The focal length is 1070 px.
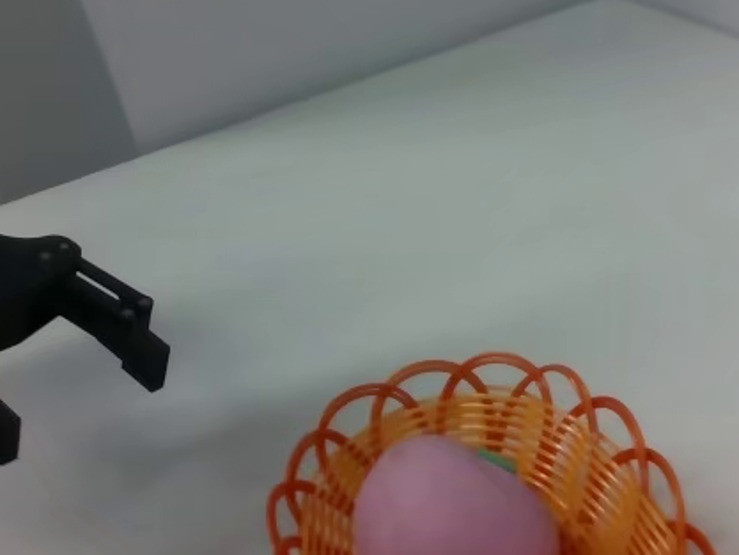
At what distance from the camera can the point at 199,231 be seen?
65.7 cm

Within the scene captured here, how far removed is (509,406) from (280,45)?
0.48 metres

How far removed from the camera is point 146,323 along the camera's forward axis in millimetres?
406

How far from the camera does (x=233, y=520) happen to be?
1.372 ft

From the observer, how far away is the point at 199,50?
0.79 metres

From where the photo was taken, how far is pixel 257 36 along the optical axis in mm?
794

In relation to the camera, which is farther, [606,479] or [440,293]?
[440,293]

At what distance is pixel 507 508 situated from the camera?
0.32 meters

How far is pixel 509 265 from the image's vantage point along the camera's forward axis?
53.1cm

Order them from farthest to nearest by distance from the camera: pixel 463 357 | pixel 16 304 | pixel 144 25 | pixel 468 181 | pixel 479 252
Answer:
pixel 144 25, pixel 468 181, pixel 479 252, pixel 463 357, pixel 16 304

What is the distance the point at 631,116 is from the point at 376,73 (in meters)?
0.25

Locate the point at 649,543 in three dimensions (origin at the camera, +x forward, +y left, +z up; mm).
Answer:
(324, -83, -79)

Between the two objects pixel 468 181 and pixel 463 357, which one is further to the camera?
pixel 468 181

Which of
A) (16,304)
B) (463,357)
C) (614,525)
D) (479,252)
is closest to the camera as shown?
(614,525)

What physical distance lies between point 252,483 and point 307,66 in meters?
0.45

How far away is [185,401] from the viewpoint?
497mm

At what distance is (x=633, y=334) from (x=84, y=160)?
2.122 ft

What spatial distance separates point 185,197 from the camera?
70.7 cm

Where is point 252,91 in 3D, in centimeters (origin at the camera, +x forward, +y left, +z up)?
(81.0, 8.9, 14.1)

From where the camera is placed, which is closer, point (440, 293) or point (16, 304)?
point (16, 304)

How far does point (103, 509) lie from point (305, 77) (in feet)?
1.49

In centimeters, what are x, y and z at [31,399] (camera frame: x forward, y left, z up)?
(53.2, 16.6, -6.0)

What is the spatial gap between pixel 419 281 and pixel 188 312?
0.413 ft
